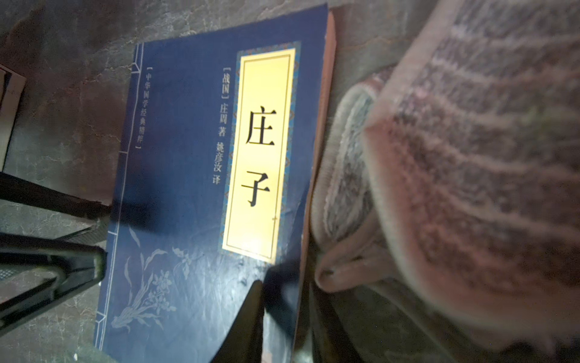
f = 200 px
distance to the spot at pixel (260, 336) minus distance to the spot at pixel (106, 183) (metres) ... -0.072
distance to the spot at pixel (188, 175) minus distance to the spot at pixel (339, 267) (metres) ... 0.025
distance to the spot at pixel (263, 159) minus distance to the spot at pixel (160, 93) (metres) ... -0.027
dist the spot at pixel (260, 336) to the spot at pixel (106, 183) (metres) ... 0.158
